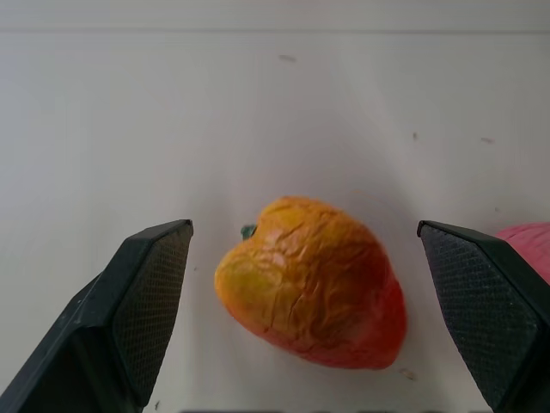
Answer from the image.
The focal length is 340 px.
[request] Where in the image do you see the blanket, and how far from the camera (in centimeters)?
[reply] I can't see the blanket here.
